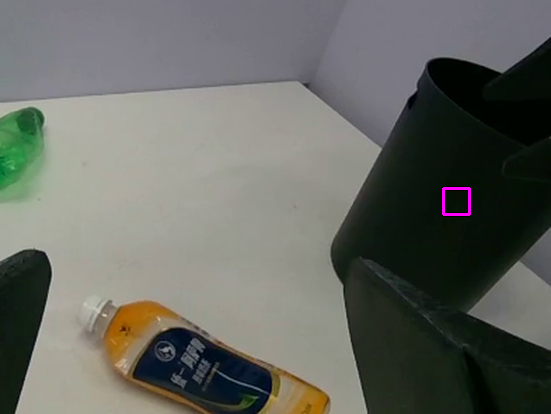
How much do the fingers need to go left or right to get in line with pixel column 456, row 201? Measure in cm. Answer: 23.2 cm to the right
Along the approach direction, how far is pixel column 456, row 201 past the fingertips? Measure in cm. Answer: 25.4 cm
